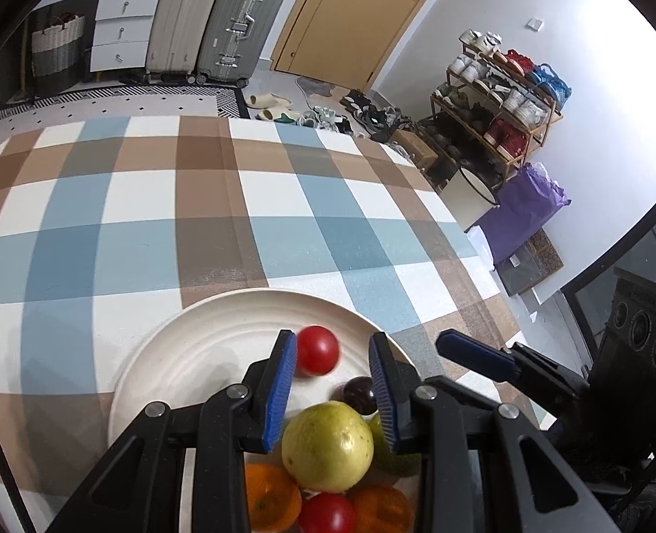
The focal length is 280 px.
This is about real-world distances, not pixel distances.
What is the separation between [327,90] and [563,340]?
2.914m

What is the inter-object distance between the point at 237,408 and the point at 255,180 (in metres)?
0.272

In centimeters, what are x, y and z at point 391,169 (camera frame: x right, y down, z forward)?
(11.2, -17.2, 46.3)

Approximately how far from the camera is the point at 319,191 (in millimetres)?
334

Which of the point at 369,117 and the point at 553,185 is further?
the point at 369,117

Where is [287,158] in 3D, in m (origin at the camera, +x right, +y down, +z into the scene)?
(-0.054, -0.143, 0.348)

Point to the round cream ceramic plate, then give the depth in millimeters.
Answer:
[197,346], 164 millimeters

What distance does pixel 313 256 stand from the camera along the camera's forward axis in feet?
0.885

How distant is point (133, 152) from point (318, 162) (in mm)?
247

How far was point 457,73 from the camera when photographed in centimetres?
130.9

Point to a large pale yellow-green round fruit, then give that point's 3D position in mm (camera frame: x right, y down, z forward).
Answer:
(327, 445), at (-1, 93, 123)

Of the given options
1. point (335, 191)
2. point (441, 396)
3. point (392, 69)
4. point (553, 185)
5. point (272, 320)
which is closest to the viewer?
point (441, 396)

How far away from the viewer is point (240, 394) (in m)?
0.076

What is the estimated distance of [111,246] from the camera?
0.596 ft

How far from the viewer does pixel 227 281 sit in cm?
21.7

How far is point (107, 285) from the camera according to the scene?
0.165m

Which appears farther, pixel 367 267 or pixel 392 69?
pixel 392 69

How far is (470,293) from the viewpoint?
1.158ft

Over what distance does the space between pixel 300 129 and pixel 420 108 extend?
7.199 feet
